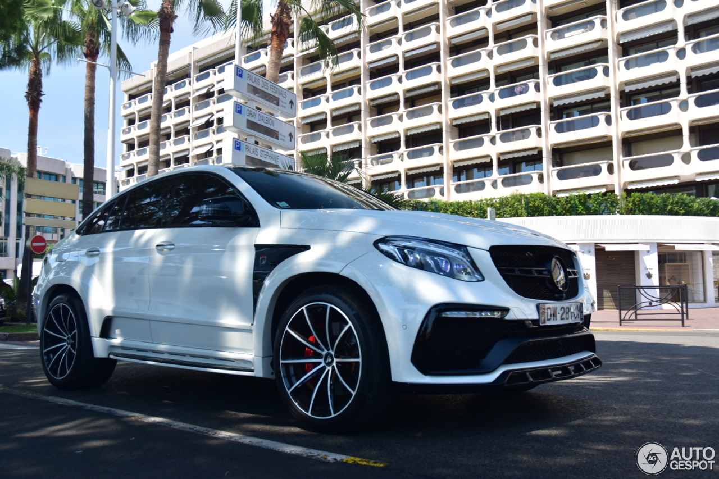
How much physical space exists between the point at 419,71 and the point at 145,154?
2910 cm

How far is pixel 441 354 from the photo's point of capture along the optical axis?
10.5 ft

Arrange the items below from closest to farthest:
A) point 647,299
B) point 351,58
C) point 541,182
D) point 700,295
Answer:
point 647,299 → point 700,295 → point 541,182 → point 351,58

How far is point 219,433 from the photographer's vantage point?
11.7 ft

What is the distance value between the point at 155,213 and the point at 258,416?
1793 millimetres

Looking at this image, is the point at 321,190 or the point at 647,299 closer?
the point at 321,190

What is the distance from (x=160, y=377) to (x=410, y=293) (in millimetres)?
3575

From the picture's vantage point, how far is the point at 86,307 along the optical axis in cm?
498

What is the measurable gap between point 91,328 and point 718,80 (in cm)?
3181

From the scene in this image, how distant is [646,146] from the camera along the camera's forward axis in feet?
102

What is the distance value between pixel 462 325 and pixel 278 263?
1.18m

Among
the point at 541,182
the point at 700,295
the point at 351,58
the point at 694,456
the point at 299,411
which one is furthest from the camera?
the point at 351,58

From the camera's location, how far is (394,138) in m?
39.9

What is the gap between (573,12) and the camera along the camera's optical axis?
33.2 m

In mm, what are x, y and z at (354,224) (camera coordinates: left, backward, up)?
(30, -3561, 85)

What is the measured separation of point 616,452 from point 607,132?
2988 cm

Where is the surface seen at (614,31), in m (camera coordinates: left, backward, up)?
(-12.42, -30.92, 10.13)

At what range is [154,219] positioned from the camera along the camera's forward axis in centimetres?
479

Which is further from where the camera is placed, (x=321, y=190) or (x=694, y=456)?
(x=321, y=190)

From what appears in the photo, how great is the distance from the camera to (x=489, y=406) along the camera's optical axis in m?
4.25

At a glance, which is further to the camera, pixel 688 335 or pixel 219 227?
pixel 688 335

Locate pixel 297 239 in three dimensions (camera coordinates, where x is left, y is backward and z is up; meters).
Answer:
(0.36, -3.72, 0.00)

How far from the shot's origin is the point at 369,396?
3246mm
